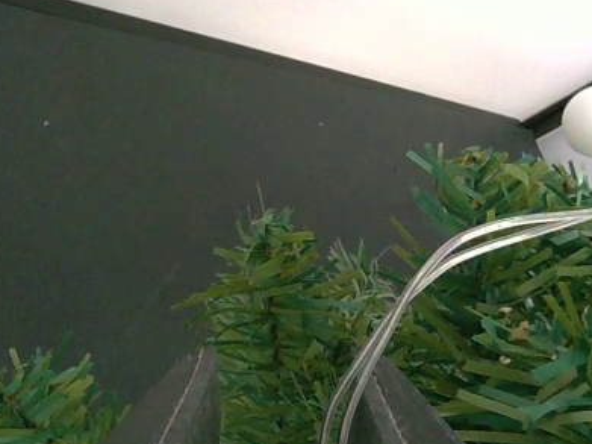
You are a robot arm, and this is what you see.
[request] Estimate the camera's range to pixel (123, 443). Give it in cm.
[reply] 6.4 cm
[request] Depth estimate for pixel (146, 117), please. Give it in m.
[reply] 0.446 m
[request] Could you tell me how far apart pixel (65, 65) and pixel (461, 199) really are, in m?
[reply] 0.356 m
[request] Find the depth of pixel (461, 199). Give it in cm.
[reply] 14.9 cm
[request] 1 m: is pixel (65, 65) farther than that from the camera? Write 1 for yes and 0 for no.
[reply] 0
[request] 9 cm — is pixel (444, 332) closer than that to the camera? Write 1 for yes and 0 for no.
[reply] 0
